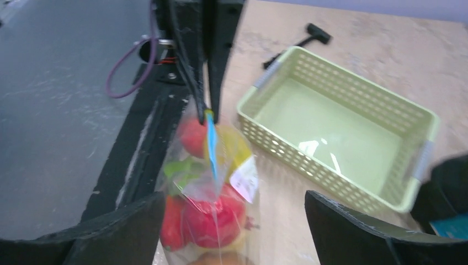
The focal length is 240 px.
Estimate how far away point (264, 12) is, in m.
0.68
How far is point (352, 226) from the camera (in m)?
0.09
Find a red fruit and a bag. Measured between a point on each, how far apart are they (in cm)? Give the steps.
Red fruit: at (215, 219), depth ~ 24.1 cm
Bag: at (197, 223), depth ~ 24.4 cm
Gap in the image plane ~ 2.0 cm
Depth gap = 24.4 - 24.1 = 0.3 cm
Total distance = sqrt(gap in the image plane**2 + depth gap**2) = sqrt(2.0**2 + 0.3**2) = 2.0 cm
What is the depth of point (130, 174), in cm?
41.5
